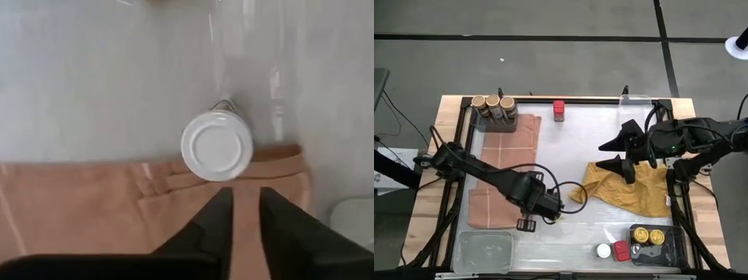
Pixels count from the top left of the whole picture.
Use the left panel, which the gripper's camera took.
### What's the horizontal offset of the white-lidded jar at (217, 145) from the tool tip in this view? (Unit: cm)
1.4 cm left.

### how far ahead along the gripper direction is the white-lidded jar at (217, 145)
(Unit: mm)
Roughly 62 mm.

